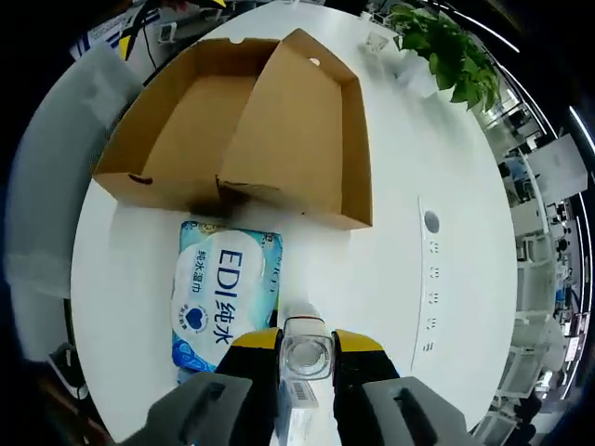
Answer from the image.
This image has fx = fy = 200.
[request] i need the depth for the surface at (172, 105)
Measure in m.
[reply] Approximately 0.204 m
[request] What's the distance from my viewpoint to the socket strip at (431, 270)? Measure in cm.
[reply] Approximately 27.2 cm
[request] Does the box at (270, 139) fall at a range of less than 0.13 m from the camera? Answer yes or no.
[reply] No
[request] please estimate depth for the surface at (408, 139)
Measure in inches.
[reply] Approximately 12.7 in
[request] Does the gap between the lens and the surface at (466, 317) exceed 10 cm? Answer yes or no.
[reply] Yes
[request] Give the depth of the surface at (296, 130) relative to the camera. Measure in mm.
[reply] Approximately 194 mm
